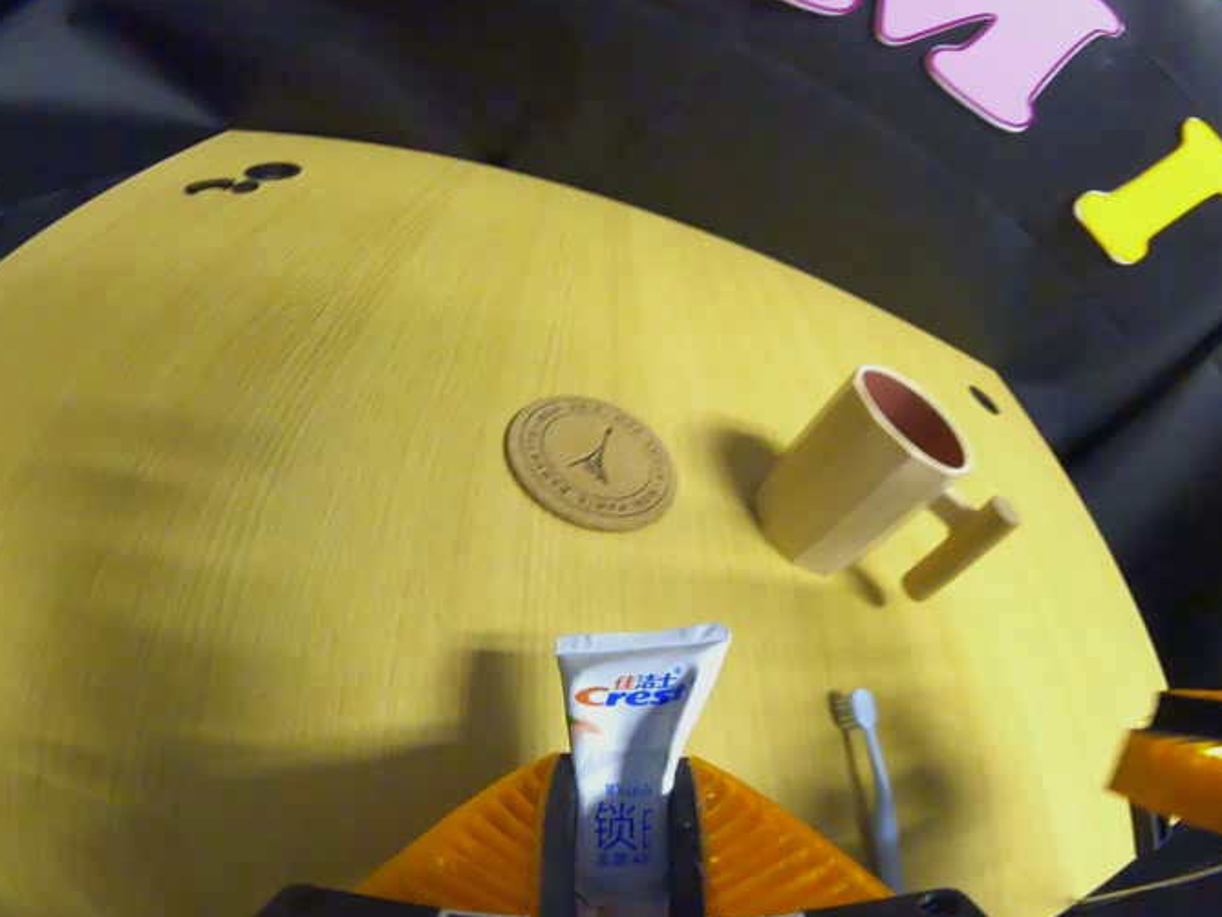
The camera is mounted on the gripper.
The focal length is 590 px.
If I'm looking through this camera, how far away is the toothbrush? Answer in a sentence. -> Looking through the camera, the toothbrush is about 8.6 inches away.
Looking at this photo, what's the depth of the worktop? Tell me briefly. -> The depth of the worktop is 7.4 inches.
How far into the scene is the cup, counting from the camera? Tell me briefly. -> The depth of the cup is 9.9 inches.
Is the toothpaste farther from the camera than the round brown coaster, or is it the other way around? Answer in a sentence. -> Between the toothpaste and the round brown coaster, the one lying at greater depth is the round brown coaster.
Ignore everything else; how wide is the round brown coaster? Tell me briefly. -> Measured across, the round brown coaster comes to 3.6 inches.
